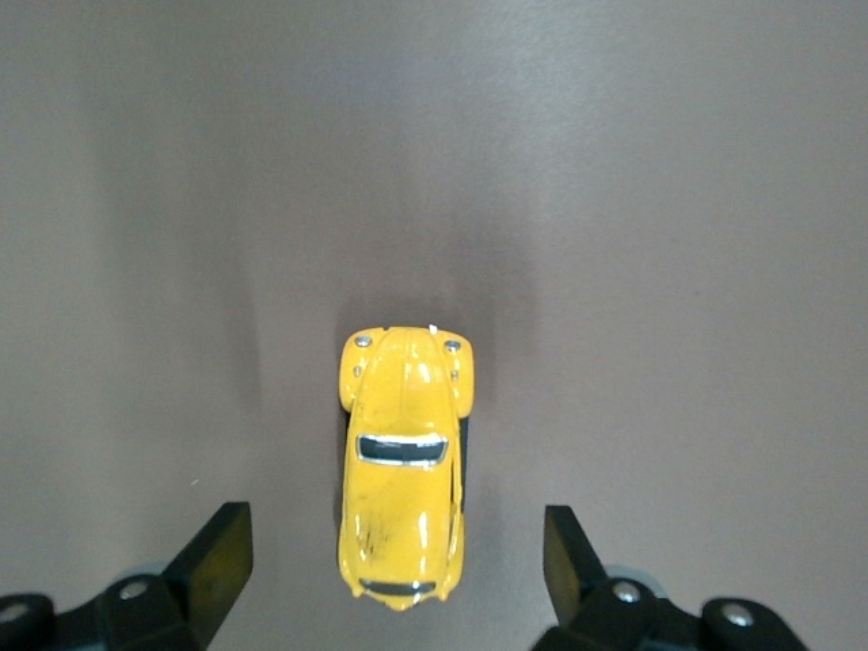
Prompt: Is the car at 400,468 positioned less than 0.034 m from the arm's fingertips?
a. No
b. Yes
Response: b

